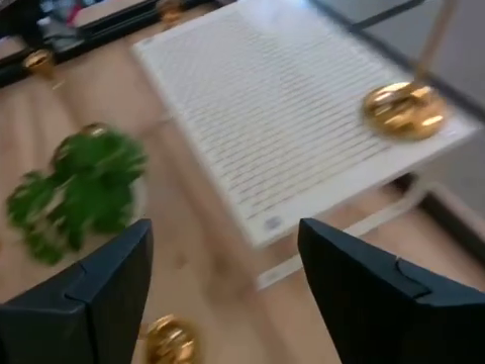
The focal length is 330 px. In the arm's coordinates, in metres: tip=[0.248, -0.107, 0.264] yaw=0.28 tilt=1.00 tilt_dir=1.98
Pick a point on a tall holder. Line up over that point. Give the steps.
Tall holder: at (404, 109)
Going straight down, the gripper lands at: (268, 360)
Offset right in the image ≈ 0.140 m
Offset up in the image ≈ 0.166 m
Image right, in the arm's axes = (cos(yaw), sin(yaw)) = (cos(0.28), sin(0.28)) = (0.961, 0.276)
Image up, in the arm's axes = (-sin(yaw), cos(yaw)) = (-0.276, 0.961)
Move = offset right × image right + offset up × image up = 0.140 × (0.961, 0.276) + 0.166 × (-0.276, 0.961) = (0.089, 0.198) m
Target = tip + move = (0.248, -0.107) + (0.089, 0.198) = (0.337, 0.091) m
Distance to move = √(0.089² + 0.198²) = 0.217 m
Lined up before the move (within 0.02 m)? 0.217 ≥ 0.02, so no
